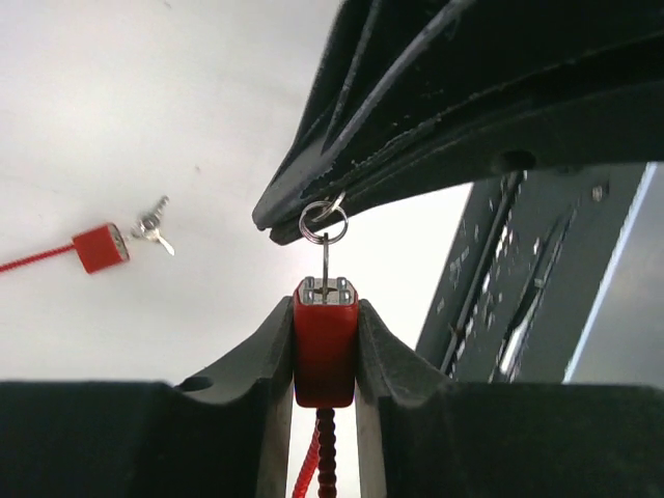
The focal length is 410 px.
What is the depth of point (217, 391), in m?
0.07
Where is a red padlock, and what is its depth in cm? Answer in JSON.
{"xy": [326, 315], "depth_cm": 11.2}
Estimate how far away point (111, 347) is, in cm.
35.2
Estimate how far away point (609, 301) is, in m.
0.41
